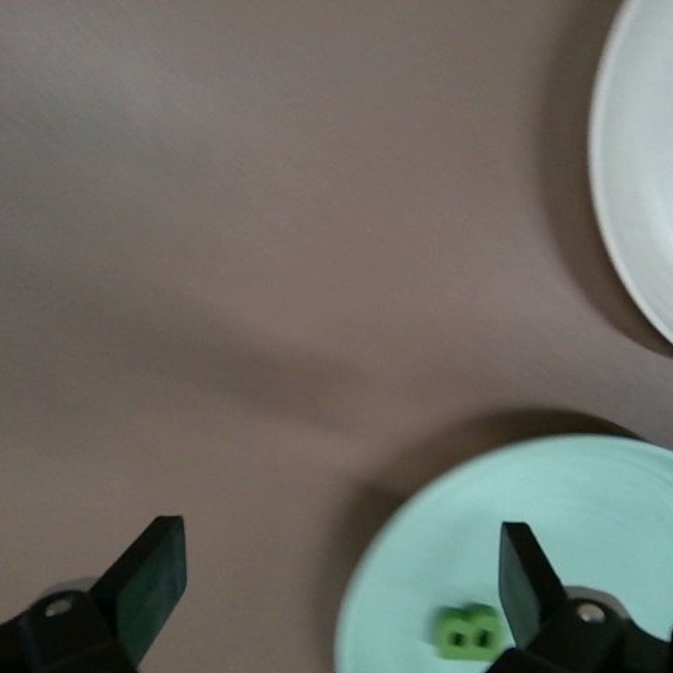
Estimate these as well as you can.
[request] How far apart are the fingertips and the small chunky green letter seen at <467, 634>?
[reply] Looks like 11.7cm.
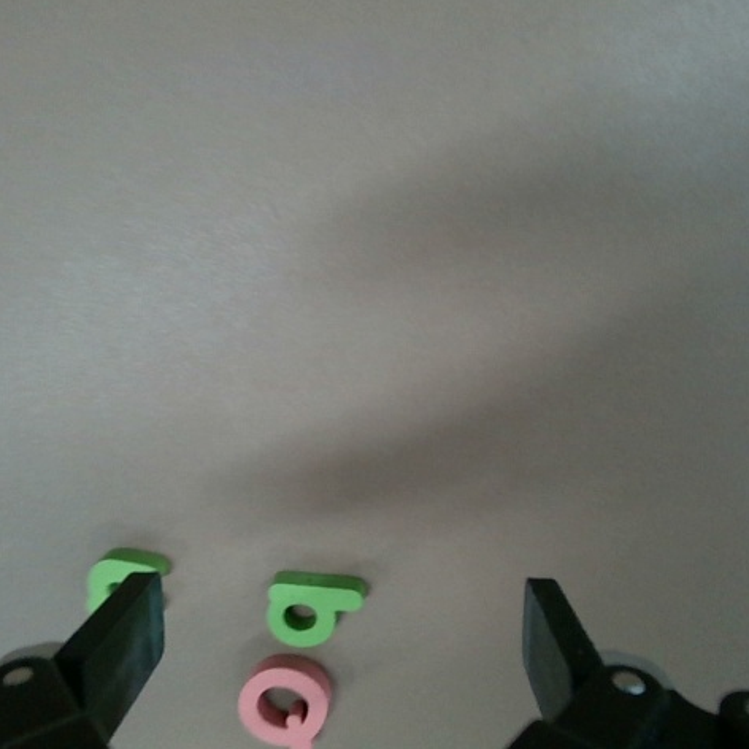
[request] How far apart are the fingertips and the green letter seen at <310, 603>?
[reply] Looks like 5.4cm.
